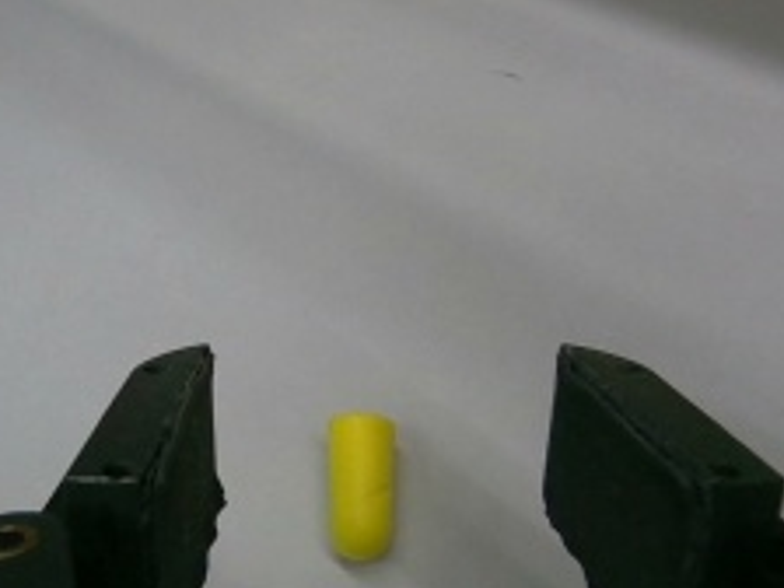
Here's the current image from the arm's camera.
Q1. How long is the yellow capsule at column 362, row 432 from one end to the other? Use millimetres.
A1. 25

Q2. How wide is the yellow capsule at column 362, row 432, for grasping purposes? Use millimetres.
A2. 11

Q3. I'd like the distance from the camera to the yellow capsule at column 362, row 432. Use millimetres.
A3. 135

